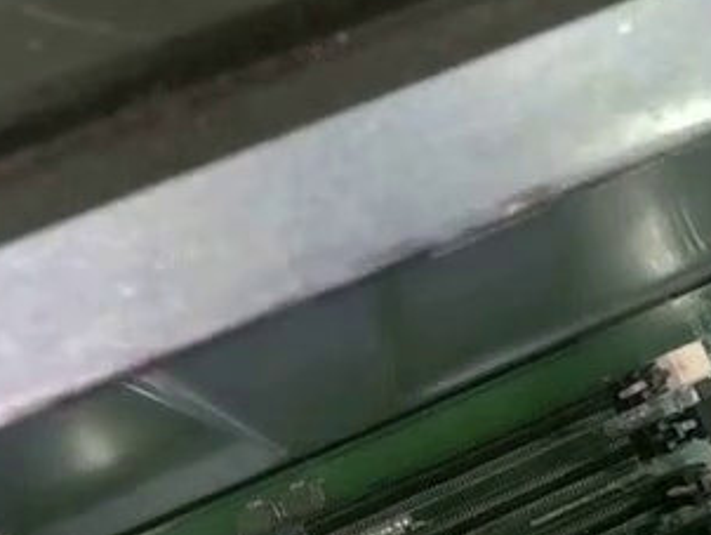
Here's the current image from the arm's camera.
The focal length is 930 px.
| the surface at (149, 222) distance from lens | 3.7 centimetres |
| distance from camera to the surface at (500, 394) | 18.4 centimetres |
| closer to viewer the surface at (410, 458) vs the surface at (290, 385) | The surface at (290, 385) |
